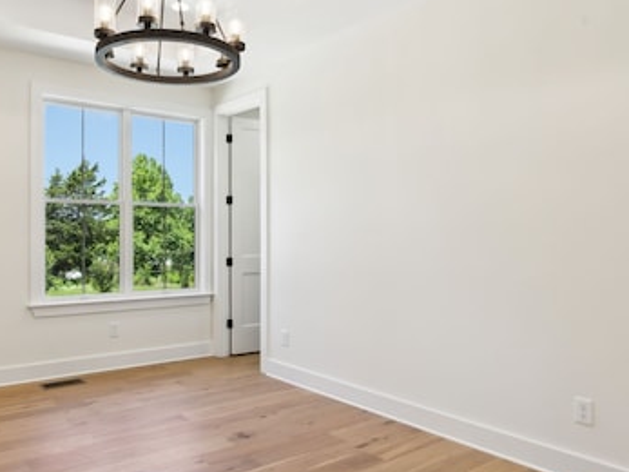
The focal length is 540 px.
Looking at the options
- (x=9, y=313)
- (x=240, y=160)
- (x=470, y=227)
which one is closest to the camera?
(x=470, y=227)

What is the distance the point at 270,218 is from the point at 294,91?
1.06 meters

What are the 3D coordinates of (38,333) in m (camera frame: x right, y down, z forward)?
(-2.26, 0.79, 4.21)

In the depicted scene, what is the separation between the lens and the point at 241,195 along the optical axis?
5.41m

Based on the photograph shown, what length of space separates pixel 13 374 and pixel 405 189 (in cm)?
330

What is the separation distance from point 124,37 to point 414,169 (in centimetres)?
193

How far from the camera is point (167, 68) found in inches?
179

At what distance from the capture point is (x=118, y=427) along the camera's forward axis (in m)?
3.24

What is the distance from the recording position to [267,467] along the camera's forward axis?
9.05 ft

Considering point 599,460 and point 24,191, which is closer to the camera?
point 599,460

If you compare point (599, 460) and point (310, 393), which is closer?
point (599, 460)

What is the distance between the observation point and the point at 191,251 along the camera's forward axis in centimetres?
526

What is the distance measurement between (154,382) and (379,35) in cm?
309

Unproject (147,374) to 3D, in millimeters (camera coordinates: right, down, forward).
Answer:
(-1433, 1183, 4489)

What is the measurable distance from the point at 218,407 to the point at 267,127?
7.56 ft

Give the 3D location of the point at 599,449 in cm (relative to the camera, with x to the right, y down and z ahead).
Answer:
(130, 99, 269)

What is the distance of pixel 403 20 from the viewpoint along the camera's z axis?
3.57 meters

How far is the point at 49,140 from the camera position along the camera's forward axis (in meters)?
4.37

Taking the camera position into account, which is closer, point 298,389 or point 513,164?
point 513,164

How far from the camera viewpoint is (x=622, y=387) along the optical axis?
263 cm

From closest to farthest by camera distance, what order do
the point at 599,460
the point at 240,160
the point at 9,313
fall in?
the point at 599,460 < the point at 9,313 < the point at 240,160

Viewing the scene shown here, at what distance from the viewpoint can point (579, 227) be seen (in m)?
2.78

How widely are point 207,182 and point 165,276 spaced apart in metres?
1.00
